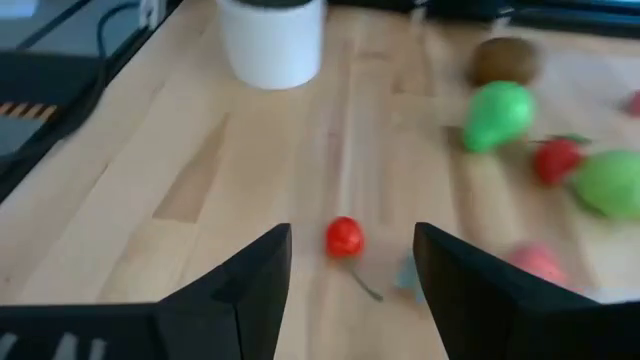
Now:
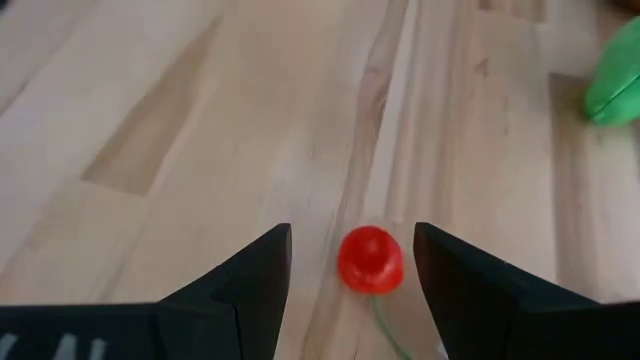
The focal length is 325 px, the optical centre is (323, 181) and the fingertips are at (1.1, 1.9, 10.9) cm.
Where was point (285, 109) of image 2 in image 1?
[277, 163]
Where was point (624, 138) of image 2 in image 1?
[491, 158]
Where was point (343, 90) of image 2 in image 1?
[313, 149]
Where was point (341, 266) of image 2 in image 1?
[328, 244]
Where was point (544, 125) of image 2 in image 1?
[443, 157]
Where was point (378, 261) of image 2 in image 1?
[350, 235]
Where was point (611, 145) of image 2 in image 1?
[484, 163]
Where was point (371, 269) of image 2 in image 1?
[346, 240]
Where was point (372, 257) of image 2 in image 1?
[346, 234]
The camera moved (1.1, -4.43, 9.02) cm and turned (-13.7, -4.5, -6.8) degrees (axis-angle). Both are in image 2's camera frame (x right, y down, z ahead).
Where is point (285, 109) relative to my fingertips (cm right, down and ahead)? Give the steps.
In image 1: (277, 163)
Lens distortion: small
Corrected for the turn = (277, 163) rotated by (13.7, 4.5, 6.8) degrees = (309, 79)
Parallax in y = 79 - 109 = -30 px
Pixels from centre = 79 - 181 = -102 px
Depth = (focal length * move down - pixels from centre * move ahead) / parallax = (325 * (-4.43) - (-102) * 9.02) / (-30) = (-1439.75 - (-920.04)) / (-30) = -519.71 / (-30) = 17.3 cm
Right of the camera = (x - centre x) * depth / focal length = (285 - 323) * 17.3 / 325 = -2.0 cm
Down from the camera = (y - centre y) * depth / focal length = (109 - 181) * 17.3 / 325 = -3.8 cm
From the fingertips = (right, down, depth) - fingertips = (-2.0, -3.8, 17.3) - (1.1, 1.9, 10.9) = (-3.1, -5.7, 6.4) cm
If I closed now, would that point be between the fingertips? no
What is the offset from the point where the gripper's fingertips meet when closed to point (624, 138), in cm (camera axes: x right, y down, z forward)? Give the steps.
In image 1: (491, 158)
Lens distortion: small
Corrected for the turn = (491, 158) rotated by (13.7, 4.5, 6.8) degrees = (539, 98)
Parallax in x = 539 - 624 = -85 px
Pixels from centre = 539 - 323 = 216 px
Depth = (focal length * move right - pixels from centre * move ahead) / parallax = (325 * 1.1 - 216 * 9.02) / (-85) = (357.5 - 1948.32) / (-85) = -1590.82 / (-85) = 18.7 cm
Right of the camera: about 17.6 cm
Down from the camera: about -2.5 cm
From the fingertips = (right, down, depth) - fingertips = (17.6, -2.5, 18.7) - (1.1, 1.9, 10.9) = (16.5, -4.4, 7.8) cm
If I closed now, would that point be between the fingertips? no
